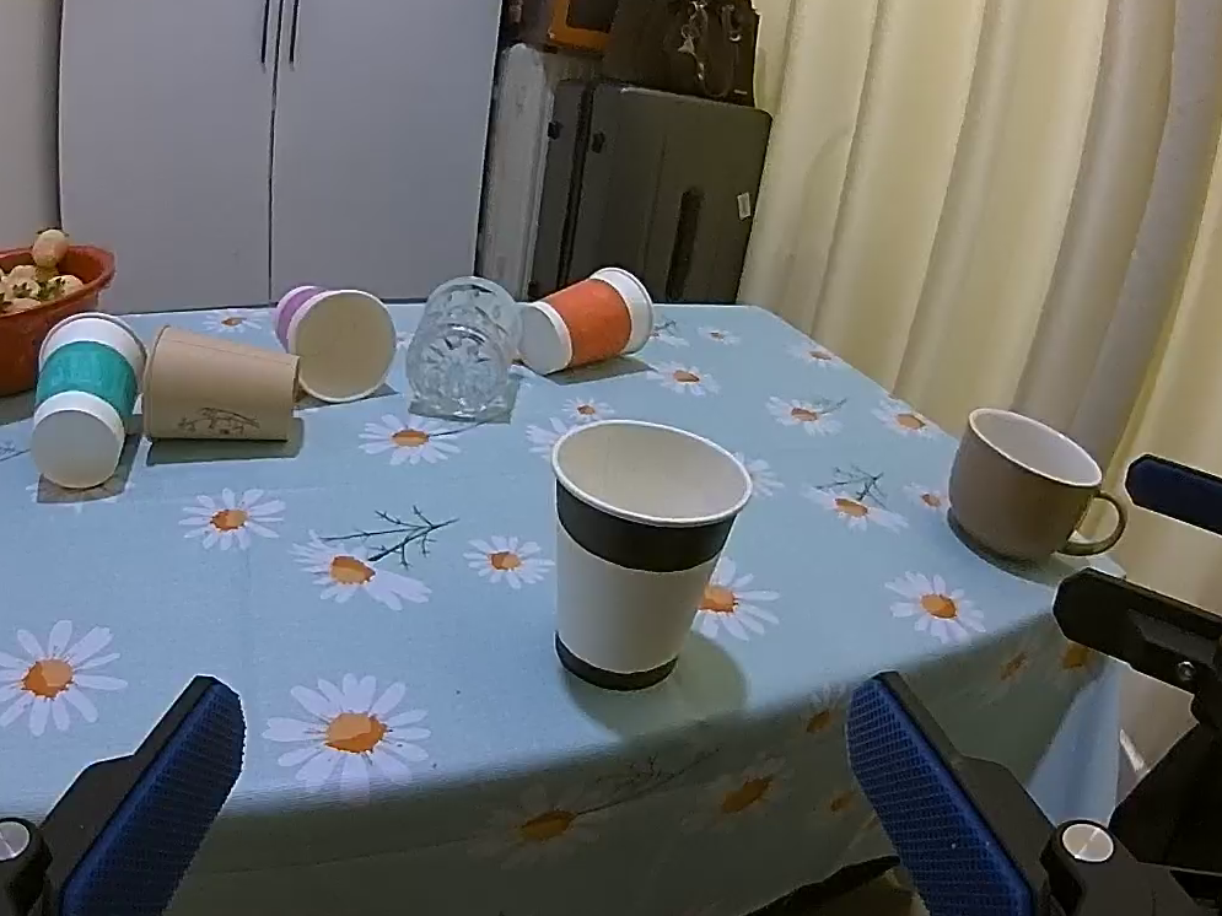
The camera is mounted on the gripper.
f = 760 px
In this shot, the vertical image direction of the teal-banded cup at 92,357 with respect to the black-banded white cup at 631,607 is up.
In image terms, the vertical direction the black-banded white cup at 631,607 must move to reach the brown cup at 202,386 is up.
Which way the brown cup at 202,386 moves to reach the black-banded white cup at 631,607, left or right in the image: right.
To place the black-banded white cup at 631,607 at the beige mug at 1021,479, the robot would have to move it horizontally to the right in the image.
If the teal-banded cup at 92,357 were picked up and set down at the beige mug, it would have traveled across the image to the right.
